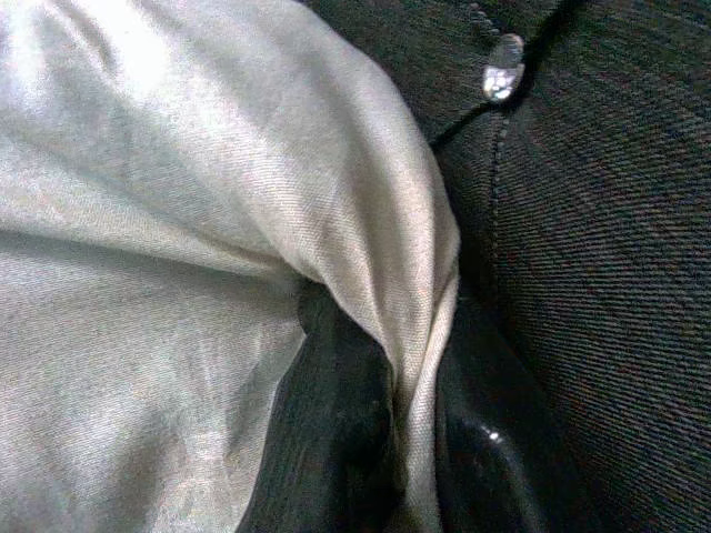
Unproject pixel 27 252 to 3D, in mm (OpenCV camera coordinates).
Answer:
(-60, -2, 82)

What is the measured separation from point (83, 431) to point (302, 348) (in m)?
0.045

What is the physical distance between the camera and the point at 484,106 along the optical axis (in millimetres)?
95

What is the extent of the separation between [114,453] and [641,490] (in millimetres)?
90

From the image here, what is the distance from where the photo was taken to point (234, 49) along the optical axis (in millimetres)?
73

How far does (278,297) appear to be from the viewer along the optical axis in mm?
85

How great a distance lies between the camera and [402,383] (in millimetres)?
67

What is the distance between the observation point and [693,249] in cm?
6.5

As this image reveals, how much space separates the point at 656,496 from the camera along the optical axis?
0.240 feet

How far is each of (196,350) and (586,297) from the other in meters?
0.071

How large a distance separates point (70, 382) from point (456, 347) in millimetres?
68

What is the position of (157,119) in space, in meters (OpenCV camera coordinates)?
(-0.031, -0.023, 0.071)

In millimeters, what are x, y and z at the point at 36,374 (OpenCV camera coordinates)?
(-57, 20, 81)

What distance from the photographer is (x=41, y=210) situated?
0.078m

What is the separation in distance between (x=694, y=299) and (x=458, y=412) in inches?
1.54

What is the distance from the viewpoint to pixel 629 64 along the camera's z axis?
70 millimetres

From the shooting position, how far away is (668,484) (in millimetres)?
72

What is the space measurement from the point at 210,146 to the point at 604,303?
0.069 m
